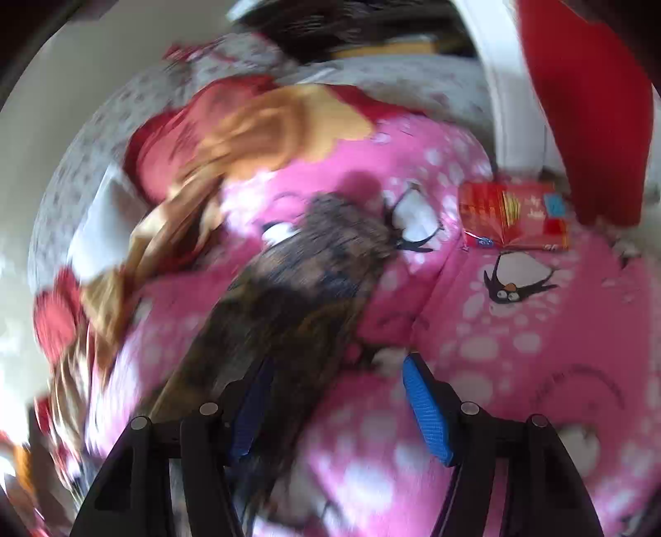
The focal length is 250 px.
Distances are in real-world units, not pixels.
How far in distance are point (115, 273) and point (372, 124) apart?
0.297 m

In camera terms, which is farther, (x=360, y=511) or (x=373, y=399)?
(x=373, y=399)

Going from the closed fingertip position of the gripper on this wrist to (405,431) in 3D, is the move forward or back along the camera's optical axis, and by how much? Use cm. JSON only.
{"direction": "back", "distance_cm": 3.4}

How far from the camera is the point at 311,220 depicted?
15.9 cm

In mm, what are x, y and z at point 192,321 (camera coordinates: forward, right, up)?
(182, -113, -23)

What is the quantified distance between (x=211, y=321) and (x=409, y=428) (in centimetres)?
13.1

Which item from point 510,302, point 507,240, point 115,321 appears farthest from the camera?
point 115,321

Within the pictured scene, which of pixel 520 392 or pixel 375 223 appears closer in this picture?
pixel 520 392

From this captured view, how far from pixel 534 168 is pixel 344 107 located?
177mm

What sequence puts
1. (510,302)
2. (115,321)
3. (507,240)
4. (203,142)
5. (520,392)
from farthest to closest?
(203,142), (115,321), (507,240), (510,302), (520,392)

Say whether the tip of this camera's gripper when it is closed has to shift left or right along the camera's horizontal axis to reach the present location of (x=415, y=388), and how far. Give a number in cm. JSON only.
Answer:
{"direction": "right", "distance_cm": 3.2}

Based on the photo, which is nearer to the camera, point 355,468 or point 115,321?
point 355,468

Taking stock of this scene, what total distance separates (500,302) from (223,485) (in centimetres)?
15.2

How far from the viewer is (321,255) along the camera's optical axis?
16.9 cm

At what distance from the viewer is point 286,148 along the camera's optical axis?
173mm

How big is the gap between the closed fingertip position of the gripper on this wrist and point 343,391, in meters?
0.021

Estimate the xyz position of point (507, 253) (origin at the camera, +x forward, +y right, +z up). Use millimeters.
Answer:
(144, 120, 27)

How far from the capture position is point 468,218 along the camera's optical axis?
6.56 inches

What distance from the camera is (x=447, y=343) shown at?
0.424ft

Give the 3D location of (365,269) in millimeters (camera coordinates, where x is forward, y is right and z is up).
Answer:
(175, 23, 17)

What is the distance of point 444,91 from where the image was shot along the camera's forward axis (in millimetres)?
245

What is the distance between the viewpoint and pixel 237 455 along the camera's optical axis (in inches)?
2.46

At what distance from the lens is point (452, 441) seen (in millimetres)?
61

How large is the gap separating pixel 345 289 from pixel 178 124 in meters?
0.609

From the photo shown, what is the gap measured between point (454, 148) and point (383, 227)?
0.103 metres

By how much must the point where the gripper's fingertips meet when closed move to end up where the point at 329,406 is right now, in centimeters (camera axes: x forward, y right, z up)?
(0.1, -0.3, -2.6)

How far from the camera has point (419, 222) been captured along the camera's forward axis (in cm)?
18.4
